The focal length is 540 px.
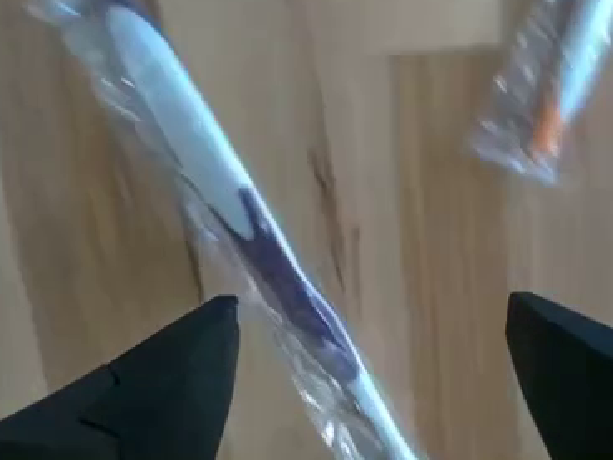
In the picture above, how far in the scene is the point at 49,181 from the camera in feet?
0.439

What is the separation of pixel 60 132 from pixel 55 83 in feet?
0.038

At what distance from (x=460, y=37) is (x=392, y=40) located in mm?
19

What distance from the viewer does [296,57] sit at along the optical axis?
0.137 m

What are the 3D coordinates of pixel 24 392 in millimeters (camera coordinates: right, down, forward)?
(-73, 42, 142)

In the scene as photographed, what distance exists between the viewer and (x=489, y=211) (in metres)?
0.150

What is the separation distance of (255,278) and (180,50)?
61mm

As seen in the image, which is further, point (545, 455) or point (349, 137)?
point (545, 455)

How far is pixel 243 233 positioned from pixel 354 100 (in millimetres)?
45

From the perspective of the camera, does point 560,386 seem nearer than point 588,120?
Yes

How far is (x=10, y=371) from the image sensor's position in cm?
14.0

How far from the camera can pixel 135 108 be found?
13.0cm

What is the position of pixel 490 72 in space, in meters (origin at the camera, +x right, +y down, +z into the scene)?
(0.051, -0.043, 0.144)

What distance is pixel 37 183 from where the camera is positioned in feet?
0.438

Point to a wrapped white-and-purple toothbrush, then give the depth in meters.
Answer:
(236, 230), 0.140 meters

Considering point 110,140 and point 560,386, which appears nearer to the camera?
point 560,386

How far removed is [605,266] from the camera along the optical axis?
0.515ft

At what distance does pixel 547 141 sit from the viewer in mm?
147
